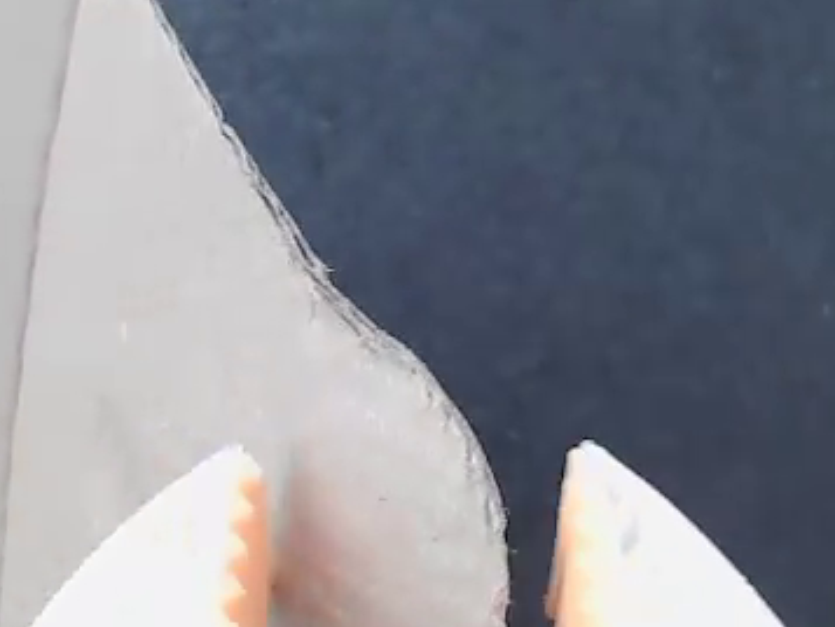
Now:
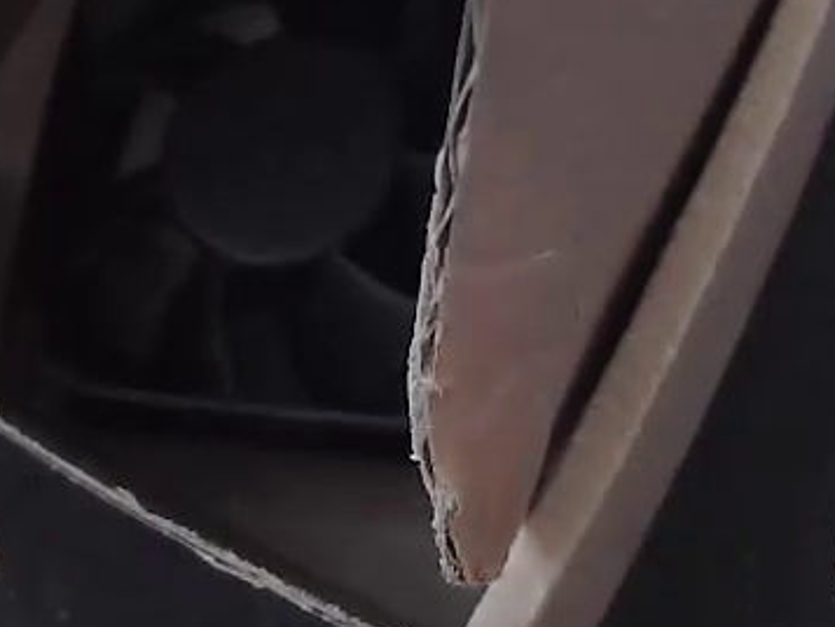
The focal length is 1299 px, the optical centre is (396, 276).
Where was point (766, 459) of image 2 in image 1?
out of view
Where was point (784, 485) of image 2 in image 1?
out of view
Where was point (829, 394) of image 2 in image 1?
out of view
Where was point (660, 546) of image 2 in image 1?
out of view
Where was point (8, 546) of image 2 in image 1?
out of view
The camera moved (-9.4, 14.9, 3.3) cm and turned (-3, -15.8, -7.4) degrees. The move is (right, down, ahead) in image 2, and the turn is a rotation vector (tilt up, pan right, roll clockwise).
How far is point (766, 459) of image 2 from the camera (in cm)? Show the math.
In image 1: out of view, so can't triangulate
Depth ~ 21.4 cm
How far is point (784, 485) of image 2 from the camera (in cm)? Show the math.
In image 1: out of view, so can't triangulate
Depth ~ 21.1 cm
